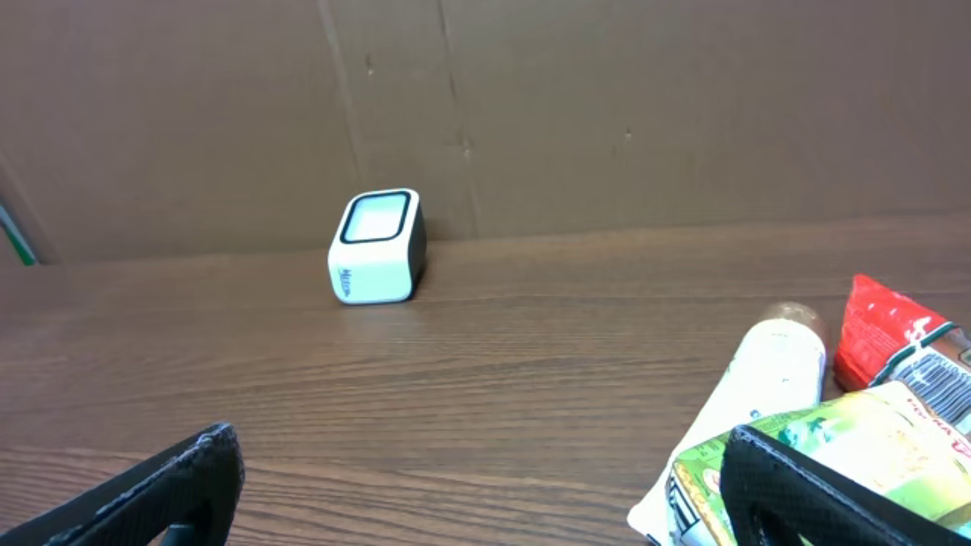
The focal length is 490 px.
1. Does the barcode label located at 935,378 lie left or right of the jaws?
right
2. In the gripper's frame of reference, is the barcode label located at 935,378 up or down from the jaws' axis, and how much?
0.091 m down
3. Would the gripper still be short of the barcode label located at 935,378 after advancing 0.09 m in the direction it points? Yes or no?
yes
